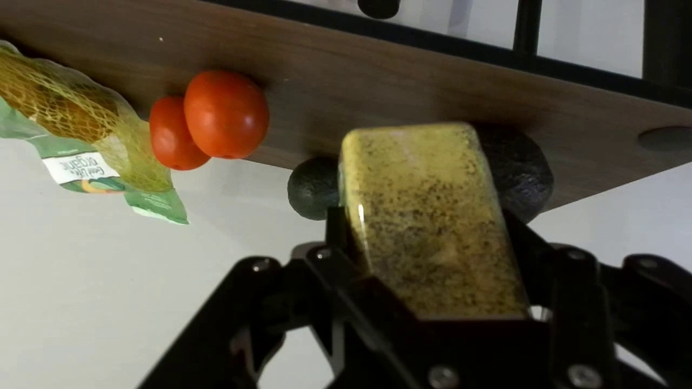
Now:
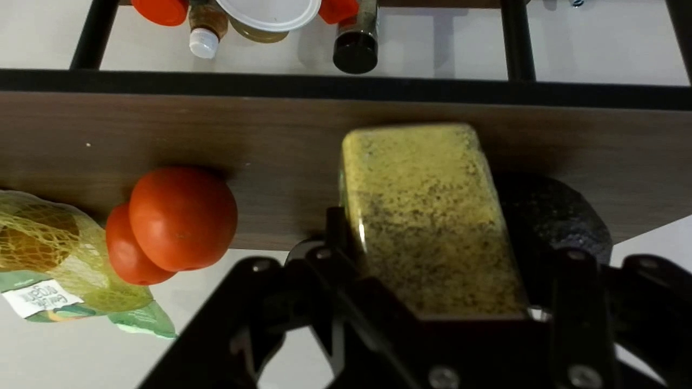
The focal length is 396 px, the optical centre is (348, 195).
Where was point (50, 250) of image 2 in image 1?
[97, 127]
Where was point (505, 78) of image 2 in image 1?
[510, 46]
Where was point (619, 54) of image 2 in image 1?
[619, 45]
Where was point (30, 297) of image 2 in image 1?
[70, 165]
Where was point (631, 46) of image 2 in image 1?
[632, 40]
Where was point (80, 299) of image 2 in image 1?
[116, 173]
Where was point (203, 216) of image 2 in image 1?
[245, 115]
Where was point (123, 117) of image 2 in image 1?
[202, 21]
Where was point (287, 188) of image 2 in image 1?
[311, 107]
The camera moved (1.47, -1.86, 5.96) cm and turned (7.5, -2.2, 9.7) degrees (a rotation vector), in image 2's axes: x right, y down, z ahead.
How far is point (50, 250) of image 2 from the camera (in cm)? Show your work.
Match in image 1: (97, 127)
Lens distortion: small
Without the rotation = (97, 127) rotated by (-7.5, 2.2, -9.7) degrees = (116, 221)
Shift in x = 116 − 50 = 66 px
Pixels from centre = 116 − 348 = -232 px
Depth = (focal length × move right − pixels from centre × move ahead) ÷ shift = (396 × 1.47 − (-232) × 5.96) ÷ 66 = (582.12 − (-1382.72)) ÷ 66 = 1964.84 ÷ 66 = 29.8 cm
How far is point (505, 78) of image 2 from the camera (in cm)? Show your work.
Match in image 1: (510, 46)
Lens distortion: small
Without the rotation = (510, 46) rotated by (-7.5, 2.2, -9.7) degrees = (498, 75)
Shift in x = 498 − 505 = -7 px, too small to triangulate
Depth ≈ 63.9 cm
